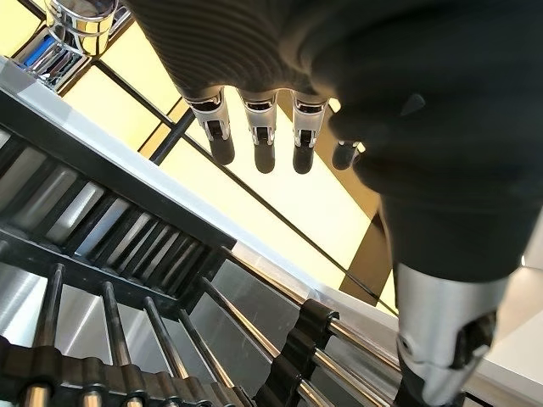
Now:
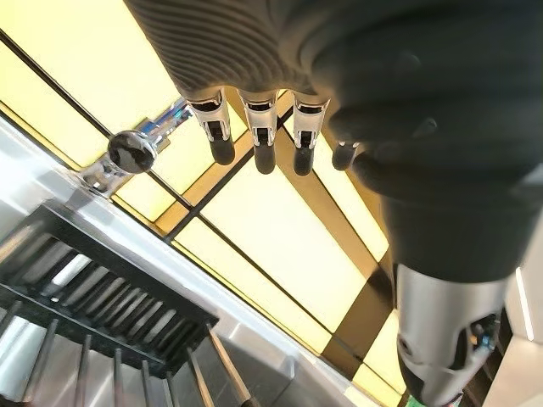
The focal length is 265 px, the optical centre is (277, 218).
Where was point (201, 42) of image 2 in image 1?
on the gripper
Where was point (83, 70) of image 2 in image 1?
out of view
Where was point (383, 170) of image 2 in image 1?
on the gripper
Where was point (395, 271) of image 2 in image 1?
on the gripper
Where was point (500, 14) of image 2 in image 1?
on the gripper
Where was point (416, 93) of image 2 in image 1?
on the gripper
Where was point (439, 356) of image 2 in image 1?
on the gripper
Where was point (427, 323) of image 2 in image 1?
on the gripper
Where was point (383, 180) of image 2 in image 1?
on the gripper
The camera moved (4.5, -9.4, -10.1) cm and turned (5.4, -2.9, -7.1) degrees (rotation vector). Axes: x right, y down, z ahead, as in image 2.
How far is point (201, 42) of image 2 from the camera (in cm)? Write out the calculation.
In image 1: it moves with the camera, so can't triangulate
Estimated depth ≈ 7.0 cm
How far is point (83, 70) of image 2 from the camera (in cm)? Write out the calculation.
In image 1: out of view, so can't triangulate
Estimated depth ≈ 62.1 cm
